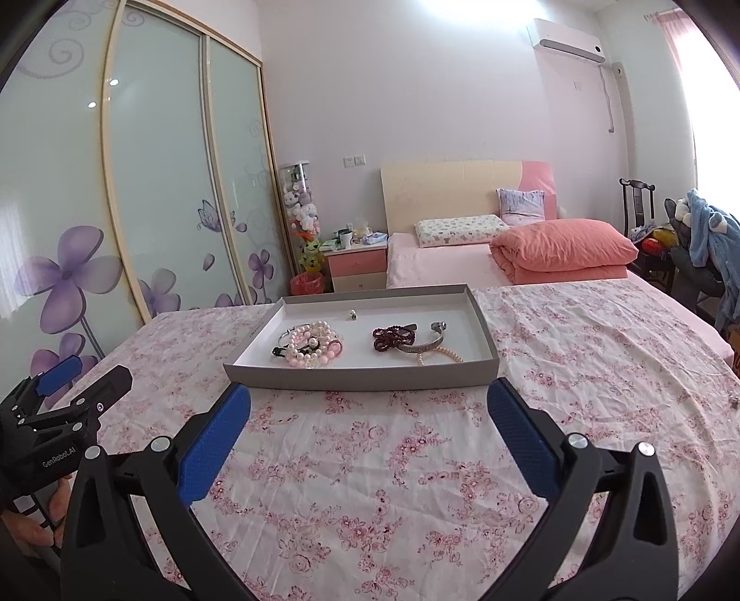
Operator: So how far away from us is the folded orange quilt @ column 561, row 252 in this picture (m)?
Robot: 1.02
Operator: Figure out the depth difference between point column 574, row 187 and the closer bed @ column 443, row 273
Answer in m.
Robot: 0.57
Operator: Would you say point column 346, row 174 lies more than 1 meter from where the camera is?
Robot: yes
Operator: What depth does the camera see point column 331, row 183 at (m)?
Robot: 2.24
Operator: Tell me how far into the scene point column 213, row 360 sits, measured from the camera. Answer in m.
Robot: 0.40
